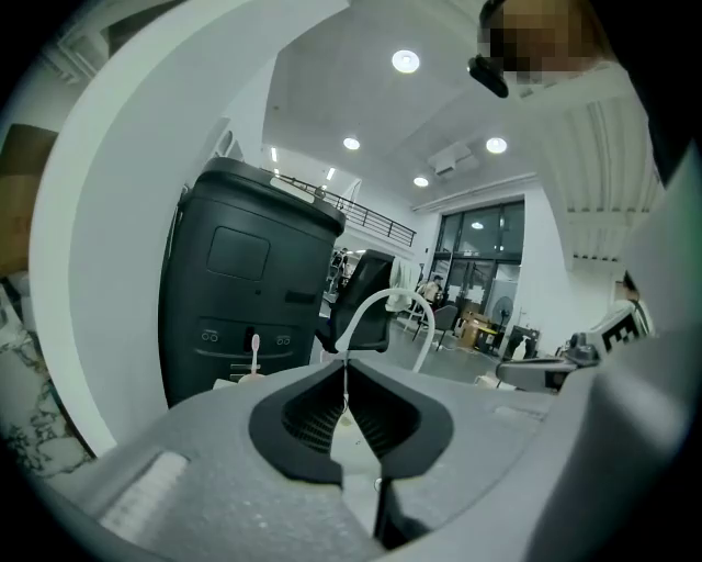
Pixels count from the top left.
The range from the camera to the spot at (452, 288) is five hundred forty-eight centimetres.
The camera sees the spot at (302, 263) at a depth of fifty-three centimetres.
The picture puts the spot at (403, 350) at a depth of two hundred thirty-seven centimetres.
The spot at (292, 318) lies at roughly fifty-four centimetres from the camera.
